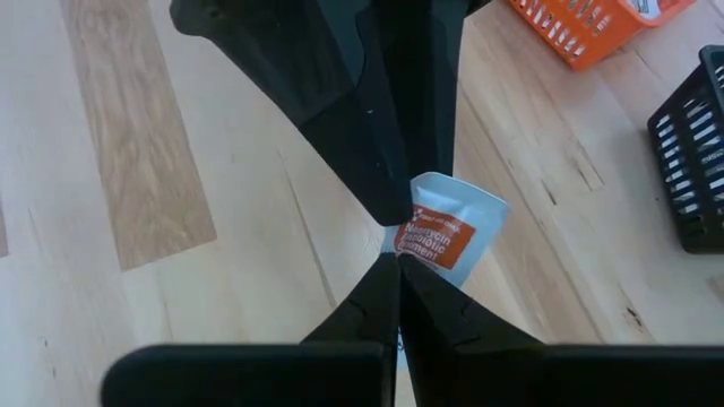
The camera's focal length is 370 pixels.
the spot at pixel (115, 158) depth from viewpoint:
19.2 centimetres
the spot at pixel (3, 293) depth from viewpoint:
16.7 centimetres
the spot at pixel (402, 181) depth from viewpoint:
10.0 centimetres
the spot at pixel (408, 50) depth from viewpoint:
11.1 centimetres
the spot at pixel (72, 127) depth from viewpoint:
19.5 centimetres
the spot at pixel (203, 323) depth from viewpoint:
17.1 centimetres
